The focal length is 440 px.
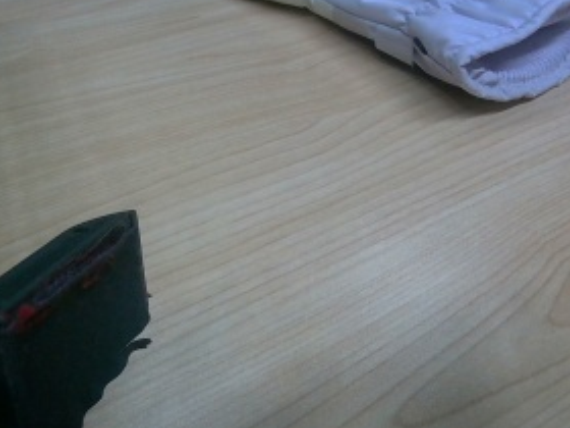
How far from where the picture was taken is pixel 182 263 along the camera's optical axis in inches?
6.19

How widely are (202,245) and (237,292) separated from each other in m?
0.03

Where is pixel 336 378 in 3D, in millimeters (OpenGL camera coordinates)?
(15, -46, -124)

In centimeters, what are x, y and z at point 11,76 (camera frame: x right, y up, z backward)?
(-15.3, 7.7, -26.0)

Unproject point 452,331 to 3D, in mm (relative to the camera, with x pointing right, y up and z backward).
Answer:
(52, -36, -131)

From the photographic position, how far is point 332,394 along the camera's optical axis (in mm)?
121

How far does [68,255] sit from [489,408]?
109 mm

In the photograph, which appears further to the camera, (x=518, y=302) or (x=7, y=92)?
(x=7, y=92)

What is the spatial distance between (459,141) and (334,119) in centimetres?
5.9

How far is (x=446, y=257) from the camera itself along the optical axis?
0.15 m

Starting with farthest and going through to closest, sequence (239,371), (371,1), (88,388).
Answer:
1. (371,1)
2. (239,371)
3. (88,388)

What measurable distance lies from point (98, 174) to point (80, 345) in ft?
0.47

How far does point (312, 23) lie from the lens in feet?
0.96

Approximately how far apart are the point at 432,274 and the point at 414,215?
28 mm

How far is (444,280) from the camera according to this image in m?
0.14

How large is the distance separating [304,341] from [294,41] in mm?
203

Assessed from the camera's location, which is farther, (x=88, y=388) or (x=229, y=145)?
(x=229, y=145)

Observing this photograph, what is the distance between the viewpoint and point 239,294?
0.15 meters

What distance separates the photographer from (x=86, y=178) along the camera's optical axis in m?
0.19

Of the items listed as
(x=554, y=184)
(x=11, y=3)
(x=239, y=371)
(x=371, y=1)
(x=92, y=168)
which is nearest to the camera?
(x=239, y=371)

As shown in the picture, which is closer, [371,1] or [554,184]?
[554,184]

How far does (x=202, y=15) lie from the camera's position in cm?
31.2

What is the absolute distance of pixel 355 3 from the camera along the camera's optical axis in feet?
0.81
